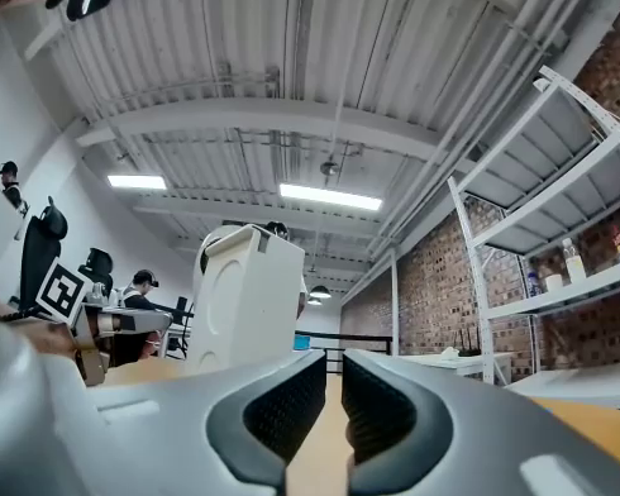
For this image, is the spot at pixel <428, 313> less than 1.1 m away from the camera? No
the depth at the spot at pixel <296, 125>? ~1.63 m
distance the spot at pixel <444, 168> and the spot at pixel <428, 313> ~1.63 m
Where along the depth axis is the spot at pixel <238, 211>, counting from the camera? ~3.20 m
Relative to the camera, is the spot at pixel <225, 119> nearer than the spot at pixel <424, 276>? Yes
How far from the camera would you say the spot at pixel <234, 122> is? ~1.66 m
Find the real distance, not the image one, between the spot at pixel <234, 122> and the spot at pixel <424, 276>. ~2.74 m
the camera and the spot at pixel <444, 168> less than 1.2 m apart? No
